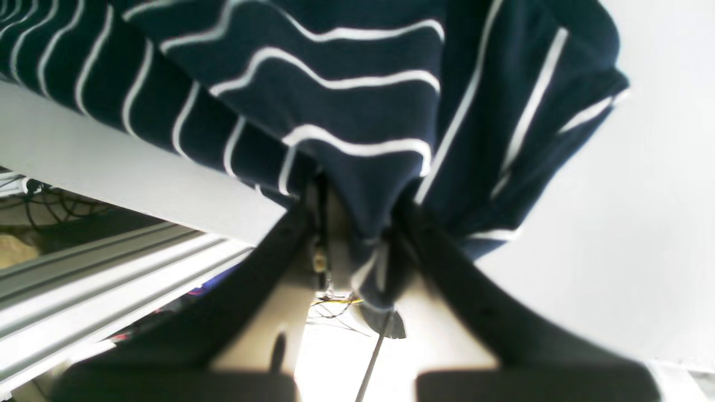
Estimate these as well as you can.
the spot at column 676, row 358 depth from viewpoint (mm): 137
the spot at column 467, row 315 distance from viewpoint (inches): 2.2
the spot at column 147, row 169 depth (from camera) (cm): 21.9
